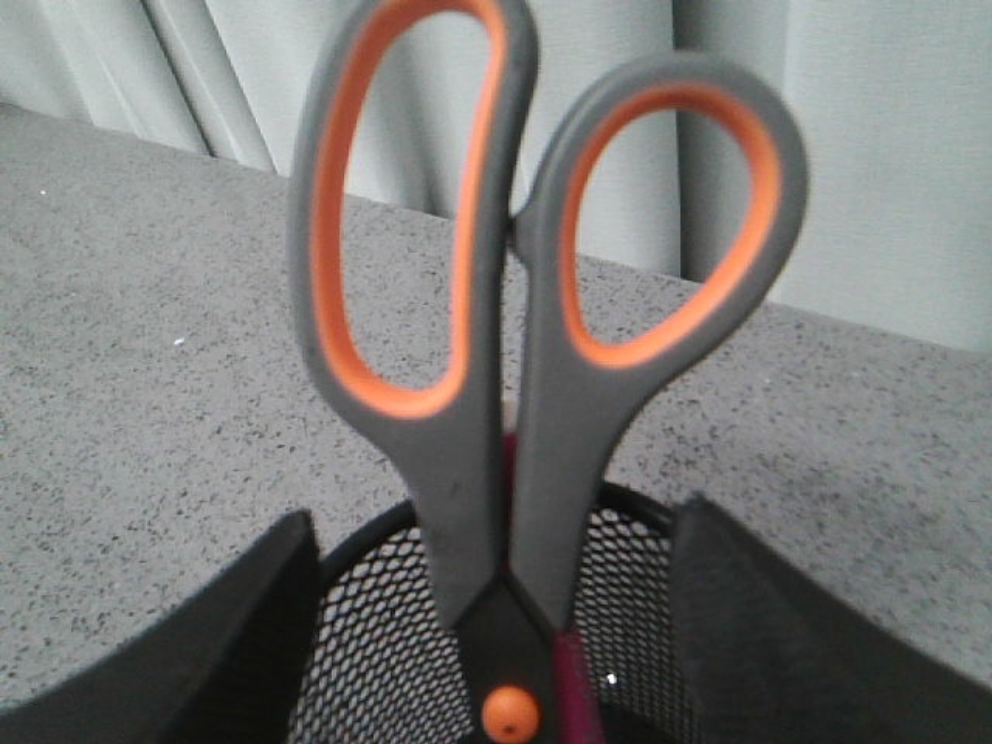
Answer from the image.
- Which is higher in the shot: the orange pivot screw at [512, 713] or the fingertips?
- In the shot, the fingertips appear higher than the orange pivot screw at [512, 713].
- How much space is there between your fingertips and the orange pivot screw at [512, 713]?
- The orange pivot screw at [512, 713] lies roughly 0.028 m from the fingertips.
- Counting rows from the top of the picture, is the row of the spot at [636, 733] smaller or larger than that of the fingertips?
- The row number is larger for the spot at [636, 733].
